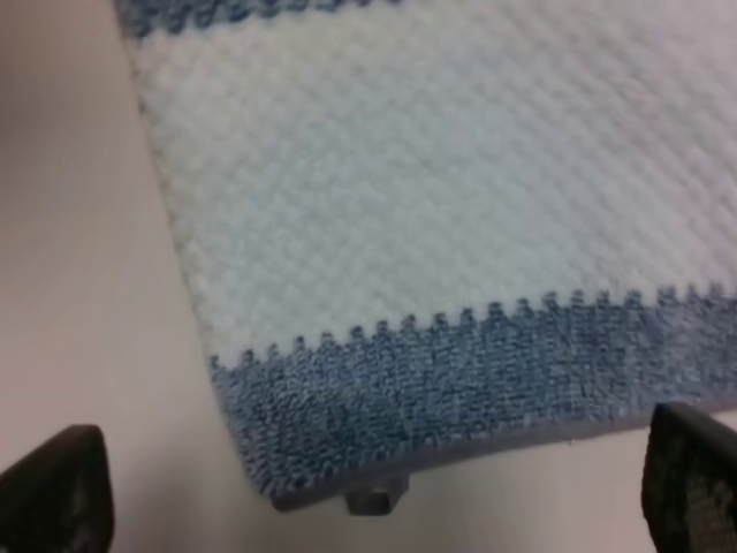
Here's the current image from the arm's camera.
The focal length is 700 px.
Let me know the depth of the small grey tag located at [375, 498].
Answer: About 237 mm.
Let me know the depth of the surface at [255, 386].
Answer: About 199 mm.
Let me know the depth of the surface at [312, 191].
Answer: About 182 mm.
